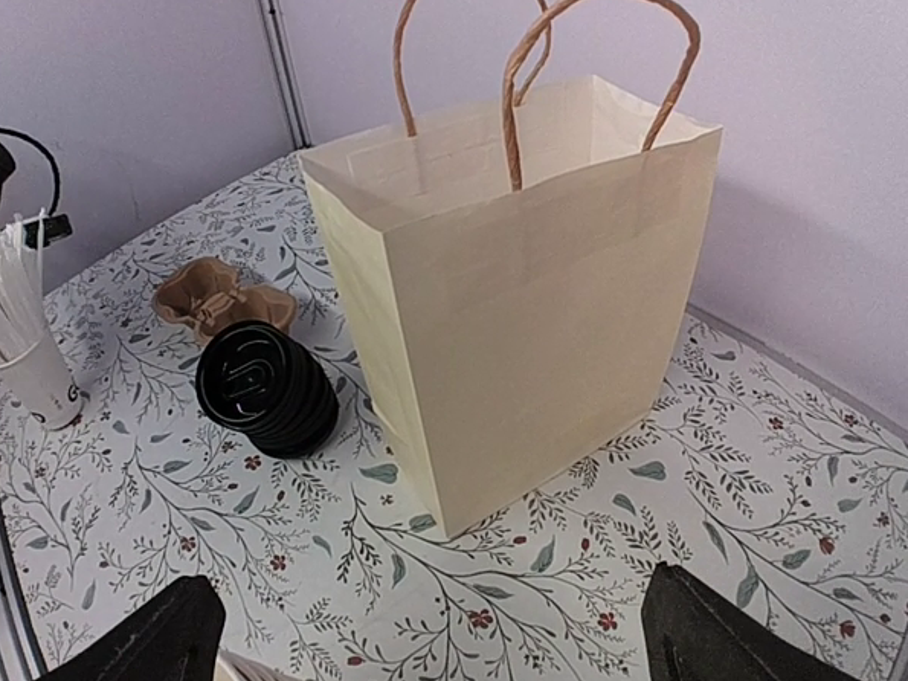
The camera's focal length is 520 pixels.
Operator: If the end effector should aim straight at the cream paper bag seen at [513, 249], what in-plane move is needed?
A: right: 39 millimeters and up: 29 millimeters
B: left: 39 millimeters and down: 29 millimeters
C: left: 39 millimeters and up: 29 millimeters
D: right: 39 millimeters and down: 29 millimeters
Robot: A
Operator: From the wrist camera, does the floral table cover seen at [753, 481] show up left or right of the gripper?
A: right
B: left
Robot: A
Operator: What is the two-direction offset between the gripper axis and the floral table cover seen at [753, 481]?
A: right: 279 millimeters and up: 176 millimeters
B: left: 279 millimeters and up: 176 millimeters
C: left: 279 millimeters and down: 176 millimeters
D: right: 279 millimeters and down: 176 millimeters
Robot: D
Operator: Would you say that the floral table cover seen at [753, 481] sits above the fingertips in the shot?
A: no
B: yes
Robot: B
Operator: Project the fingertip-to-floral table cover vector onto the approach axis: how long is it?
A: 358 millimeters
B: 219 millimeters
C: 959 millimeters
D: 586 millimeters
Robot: B
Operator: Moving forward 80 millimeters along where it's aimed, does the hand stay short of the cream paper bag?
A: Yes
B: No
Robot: A
